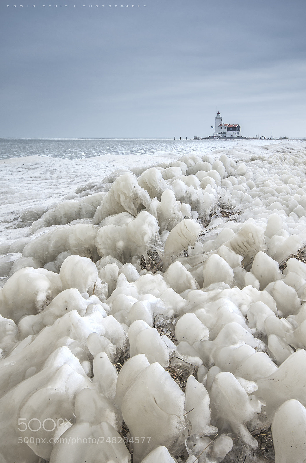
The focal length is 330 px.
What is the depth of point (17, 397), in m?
1.34
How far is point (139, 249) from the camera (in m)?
2.77
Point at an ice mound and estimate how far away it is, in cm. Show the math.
Pixel: (64, 243)
Edges: (23, 250), (95, 236)
Size in pixels = √((95 − 23)² + (250 − 236)²) = 73 px
Actual size ≈ 65.6 cm
Distance from the camera = focal length × actual size ÷ size in pixels = 330 × 65.6 ÷ 73 = 296.5 cm
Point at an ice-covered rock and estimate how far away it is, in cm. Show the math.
Pixel: (234, 406)
Edges: (218, 374), (253, 448)
Size in pixels = √((253 − 218)² + (448 − 374)²) = 82 px
Actual size ≈ 31.7 cm
Distance from the camera = focal length × actual size ÷ size in pixels = 330 × 31.7 ÷ 82 = 127.6 cm
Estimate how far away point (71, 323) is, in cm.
166.5
